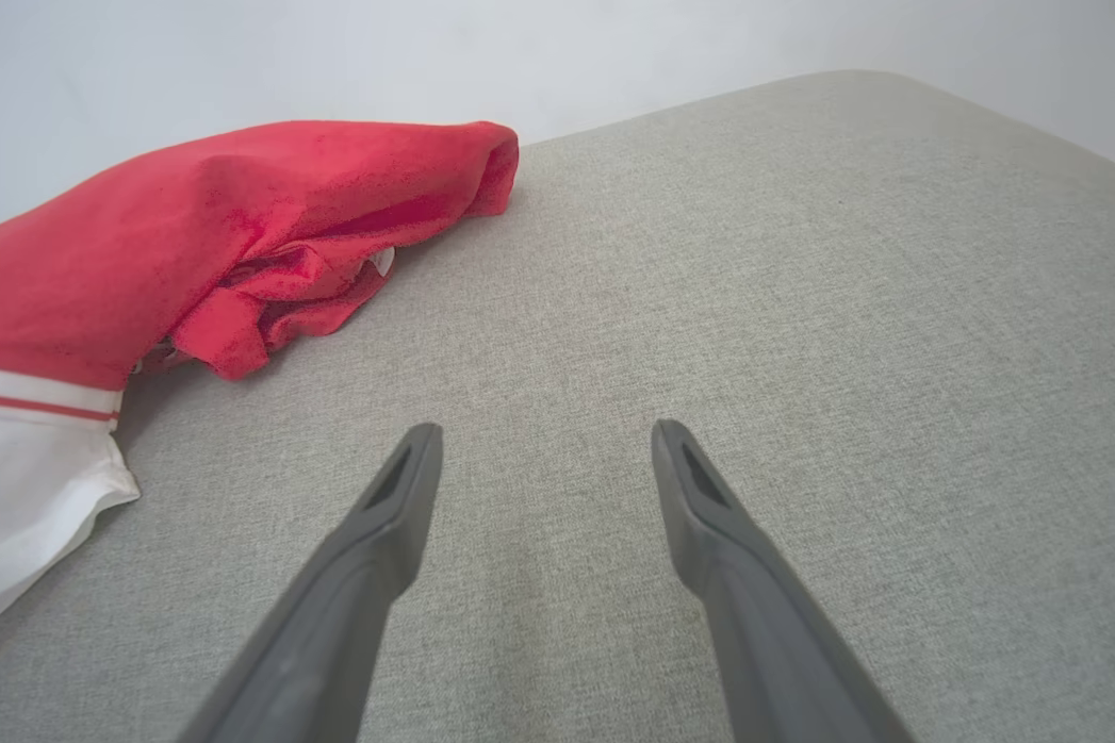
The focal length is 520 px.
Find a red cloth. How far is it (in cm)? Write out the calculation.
Location: (206, 246)
Opposite edges: (174, 147), (230, 378)
Apparent span = √((230 − 174)² + (378 − 147)²) = 238 px
Actual span ≈ 10.4 cm
Depth = focal length × actual span / apparent span = 520 × 10.4 / 238 = 22.7 cm
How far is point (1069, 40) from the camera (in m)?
0.56
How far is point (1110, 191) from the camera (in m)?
0.24
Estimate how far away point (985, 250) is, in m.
0.22
